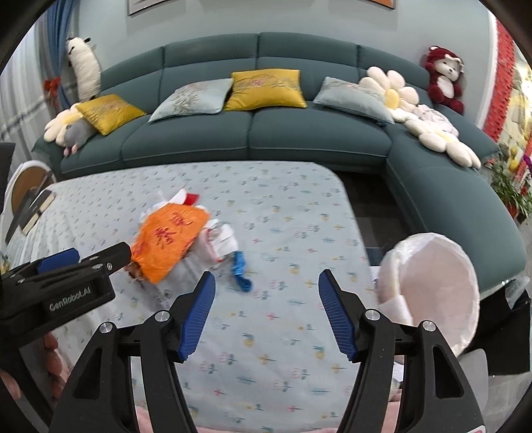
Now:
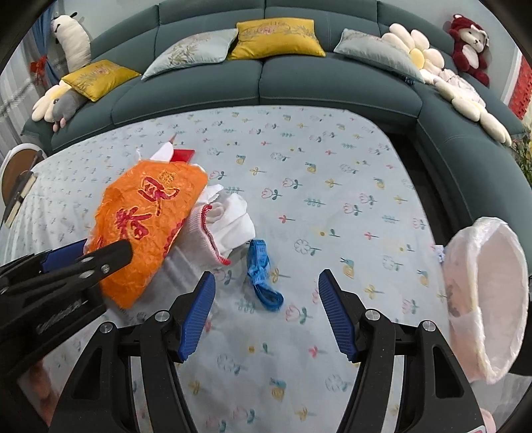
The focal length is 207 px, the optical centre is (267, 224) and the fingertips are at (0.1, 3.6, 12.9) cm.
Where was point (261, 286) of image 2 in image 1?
[239, 276]
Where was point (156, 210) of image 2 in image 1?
[179, 230]
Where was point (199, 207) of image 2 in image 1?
[204, 230]
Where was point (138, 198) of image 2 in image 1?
[168, 223]
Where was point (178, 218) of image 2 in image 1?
[191, 236]
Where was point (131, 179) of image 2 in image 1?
[164, 212]
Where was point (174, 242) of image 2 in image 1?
[187, 250]
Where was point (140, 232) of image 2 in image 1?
[170, 240]
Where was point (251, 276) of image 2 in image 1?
[233, 270]
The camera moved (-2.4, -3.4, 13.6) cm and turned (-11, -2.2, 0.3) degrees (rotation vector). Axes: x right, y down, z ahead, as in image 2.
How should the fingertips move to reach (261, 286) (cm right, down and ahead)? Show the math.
In image 1: (239, 276)
Lens distortion: small
Corrected for the turn = (239, 276) rotated by (11, 2.2, -0.3) degrees = (248, 235)
Parallax in y = 235 − 286 = -51 px
Pixels from centre = 235 − 224 = 11 px
Depth = (focal length × move down − pixels from centre × move ahead) / parallax = (207 × (-3.4) − 11 × 13.6) / (-51) = (-703.8 − 149.6) / (-51) = -853.4 / (-51) = 16.7 cm
Right of the camera ≈ -0.5 cm
Down from the camera ≈ 5.2 cm
From the fingertips = (right, down, depth) − fingertips = (-0.5, 5.2, 16.7) − (0.1, 3.6, 12.9) = (-0.6, 1.6, 3.8) cm
Between the fingers? no
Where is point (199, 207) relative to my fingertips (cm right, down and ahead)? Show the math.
In image 1: (204, 230)
Lens distortion: too large to triangulate
Depth ≈ 16.5 cm
Right of the camera ≈ -5.7 cm
Down from the camera ≈ -1.4 cm
From the fingertips = (right, down, depth) − fingertips = (-5.7, -1.4, 16.5) − (0.1, 3.6, 12.9) = (-5.8, -5.0, 3.6) cm
Between the fingers? no
